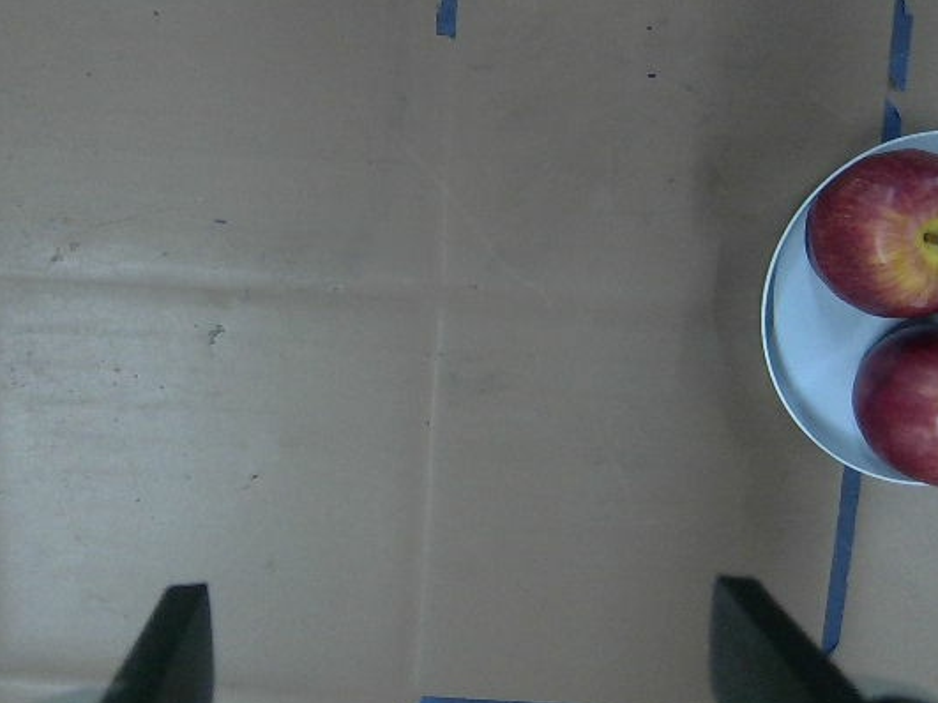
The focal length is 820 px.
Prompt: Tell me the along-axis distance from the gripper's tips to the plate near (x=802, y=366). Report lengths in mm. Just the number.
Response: 275

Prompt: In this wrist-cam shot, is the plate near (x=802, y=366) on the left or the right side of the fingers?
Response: right

